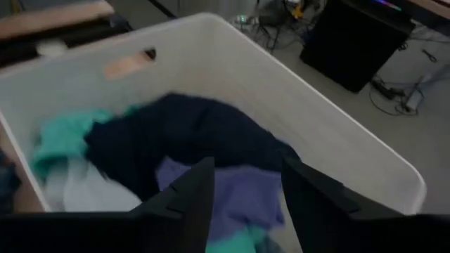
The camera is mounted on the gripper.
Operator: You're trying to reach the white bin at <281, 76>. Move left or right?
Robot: Right for the white bin at <281, 76>.
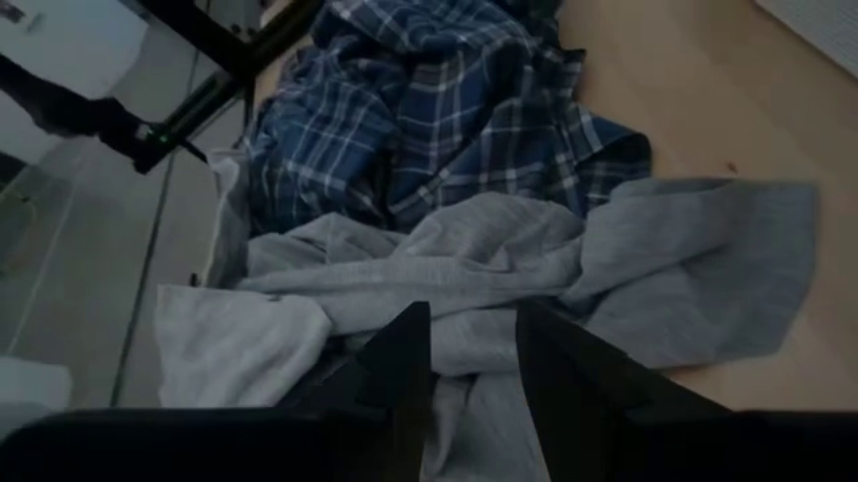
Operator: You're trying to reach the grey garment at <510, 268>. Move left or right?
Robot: Right for the grey garment at <510, 268>.
